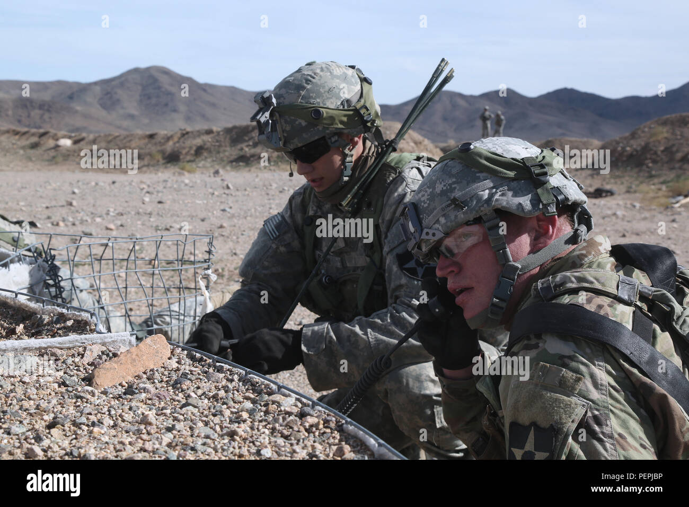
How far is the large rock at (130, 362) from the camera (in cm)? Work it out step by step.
Edge pixels: (93, 387), (168, 343)
Real size ≈ 30.6 cm
Size in the image = √((168 - 93)² + (387 - 343)²) = 87 px
Focal length ≈ 670 px
Distance from the camera = focal length · real size / size in the image = 670 · 30.6 / 87 = 235.7 cm
